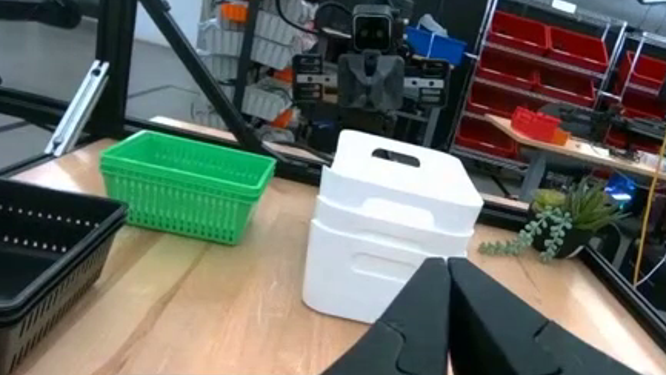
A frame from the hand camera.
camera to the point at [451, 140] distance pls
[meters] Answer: The depth is 4.12 m.
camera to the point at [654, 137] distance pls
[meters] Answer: The depth is 3.21 m.
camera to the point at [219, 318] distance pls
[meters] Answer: The depth is 0.40 m.
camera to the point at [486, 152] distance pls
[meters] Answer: The depth is 4.18 m.
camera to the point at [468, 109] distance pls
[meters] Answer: The depth is 4.04 m.
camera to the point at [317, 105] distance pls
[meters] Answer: The depth is 0.61 m.
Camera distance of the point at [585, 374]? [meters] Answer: I'd say 0.06 m.
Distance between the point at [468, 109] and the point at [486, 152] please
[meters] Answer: Around 0.43 m, point to point.
